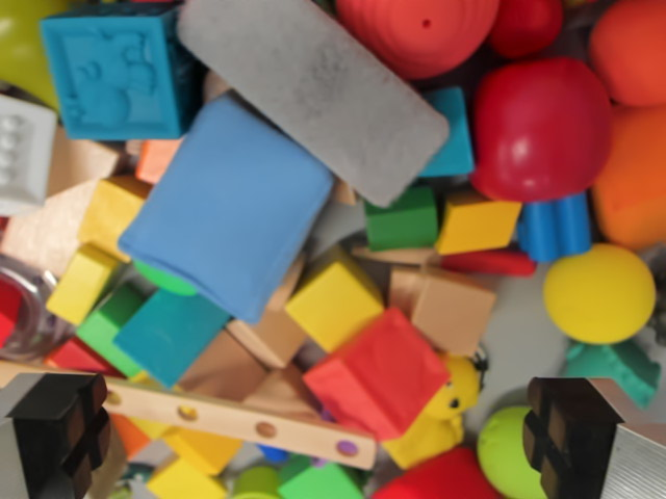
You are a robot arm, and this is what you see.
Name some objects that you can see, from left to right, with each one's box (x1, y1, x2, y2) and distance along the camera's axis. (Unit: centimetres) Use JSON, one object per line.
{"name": "wooden strip with holes", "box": [0, 361, 377, 469], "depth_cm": 31.0}
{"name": "blue rubber block", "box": [41, 3, 202, 140], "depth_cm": 24.1}
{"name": "yellow wooden block", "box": [46, 244, 121, 325], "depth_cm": 30.7}
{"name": "green wooden block", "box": [77, 284, 146, 377], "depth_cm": 32.0}
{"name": "yellow wooden block", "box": [78, 176, 150, 262], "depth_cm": 30.6}
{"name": "blue rubber block", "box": [113, 290, 230, 388], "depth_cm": 32.0}
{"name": "blue rubber block", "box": [120, 96, 333, 323], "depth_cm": 26.4}
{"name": "yellow wooden block", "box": [163, 427, 244, 475], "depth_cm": 35.7}
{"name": "gray felt eraser block", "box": [178, 0, 449, 207], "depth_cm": 23.9}
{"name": "yellow wooden block", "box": [286, 246, 384, 351], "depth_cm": 31.6}
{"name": "red wooden cube", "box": [304, 308, 450, 441], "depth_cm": 29.6}
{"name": "green wooden block", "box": [365, 187, 438, 251], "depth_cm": 31.0}
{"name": "blue rubber block", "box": [419, 87, 475, 178], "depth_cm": 27.9}
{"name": "yellow wooden block", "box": [435, 191, 521, 255], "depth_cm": 30.7}
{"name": "red plastic apple", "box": [471, 57, 612, 202], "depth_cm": 26.1}
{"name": "lime green ball", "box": [478, 406, 547, 499], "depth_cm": 34.6}
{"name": "yellow ball", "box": [543, 244, 656, 344], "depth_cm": 30.3}
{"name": "teal wooden block", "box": [563, 340, 661, 409], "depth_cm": 32.1}

